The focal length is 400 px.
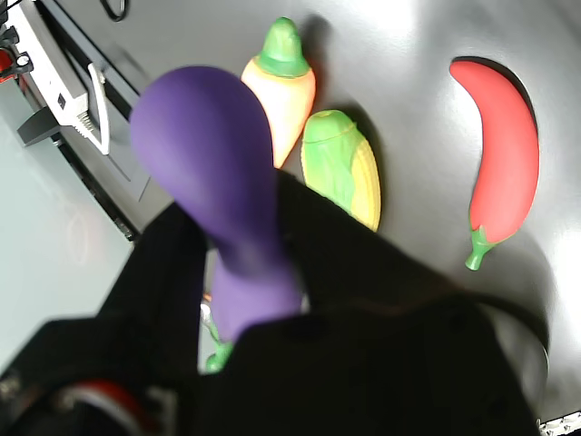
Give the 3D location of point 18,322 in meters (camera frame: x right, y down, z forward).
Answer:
(-0.356, 0.138, 0.412)

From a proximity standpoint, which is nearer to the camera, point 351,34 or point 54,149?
point 351,34

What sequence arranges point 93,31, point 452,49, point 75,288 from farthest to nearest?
point 75,288, point 93,31, point 452,49

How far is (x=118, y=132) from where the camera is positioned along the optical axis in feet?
1.385

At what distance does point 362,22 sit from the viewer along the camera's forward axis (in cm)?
21.8

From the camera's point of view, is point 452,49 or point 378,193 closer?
point 452,49

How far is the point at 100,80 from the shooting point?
1.230 feet

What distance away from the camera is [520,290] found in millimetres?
257

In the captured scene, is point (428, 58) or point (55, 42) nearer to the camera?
point (428, 58)

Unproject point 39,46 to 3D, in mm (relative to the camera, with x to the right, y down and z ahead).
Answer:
(-317, -228, 383)

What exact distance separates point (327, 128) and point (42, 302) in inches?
17.25

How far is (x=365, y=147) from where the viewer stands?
25.4 centimetres

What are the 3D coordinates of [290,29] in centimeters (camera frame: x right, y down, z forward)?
(0.5, -11.4, 21.2)

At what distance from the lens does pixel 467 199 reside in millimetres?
245

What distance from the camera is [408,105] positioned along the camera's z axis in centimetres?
23.4

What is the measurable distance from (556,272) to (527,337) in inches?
2.21

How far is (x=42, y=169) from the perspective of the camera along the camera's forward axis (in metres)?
0.504

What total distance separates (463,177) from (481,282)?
9.3 cm

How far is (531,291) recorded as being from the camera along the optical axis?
25.2 centimetres

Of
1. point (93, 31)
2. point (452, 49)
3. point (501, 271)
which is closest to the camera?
point (452, 49)

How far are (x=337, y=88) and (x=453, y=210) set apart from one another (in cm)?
11.8

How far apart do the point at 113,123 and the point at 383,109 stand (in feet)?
1.052

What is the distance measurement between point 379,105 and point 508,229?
118 mm
